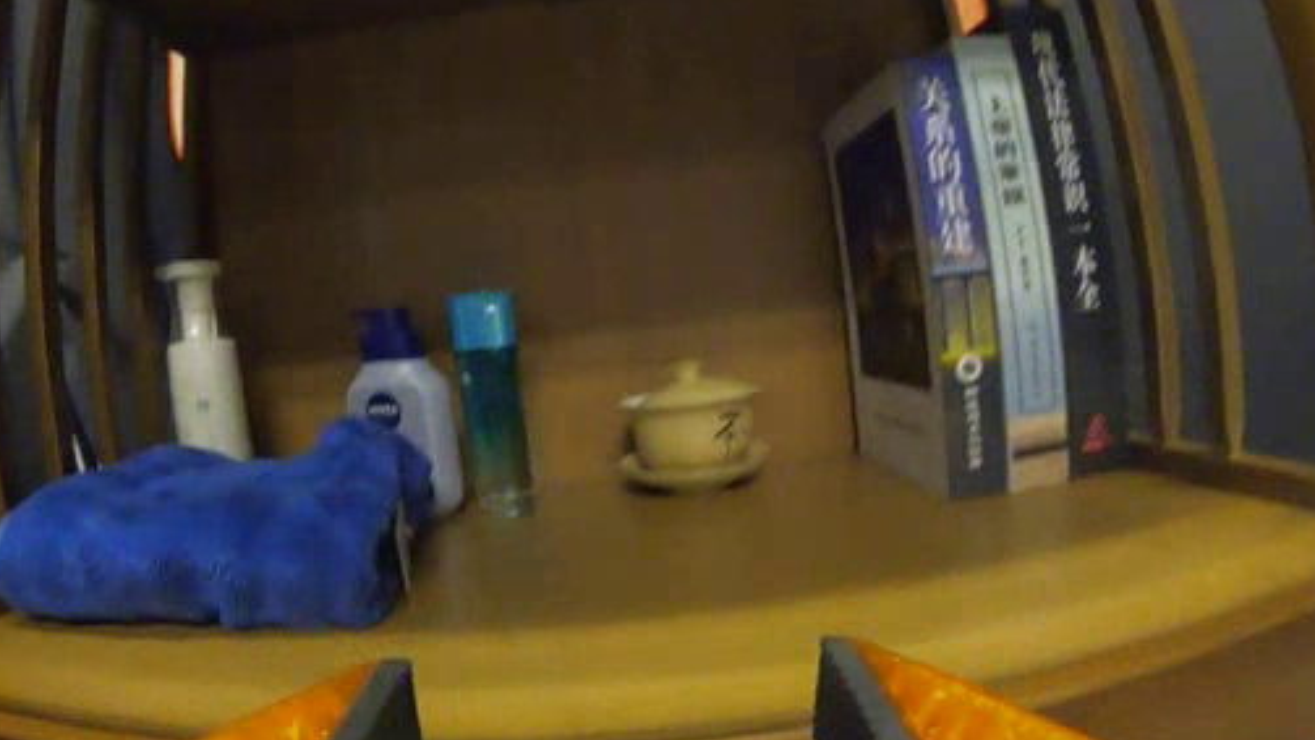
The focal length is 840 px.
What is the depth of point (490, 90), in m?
0.577
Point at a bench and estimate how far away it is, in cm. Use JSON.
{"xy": [743, 602], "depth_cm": 28.1}
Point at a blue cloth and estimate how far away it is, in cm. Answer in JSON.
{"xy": [207, 537], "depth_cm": 27.6}
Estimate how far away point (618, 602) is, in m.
0.296
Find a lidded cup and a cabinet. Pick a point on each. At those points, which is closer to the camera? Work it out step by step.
Lidded cup: pixel (694, 422), depth: about 49.1 cm
Cabinet: pixel (613, 210), depth: about 57.2 cm
Depths: 49.1 < 57.2
Closer to the camera: lidded cup
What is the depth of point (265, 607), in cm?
27.3
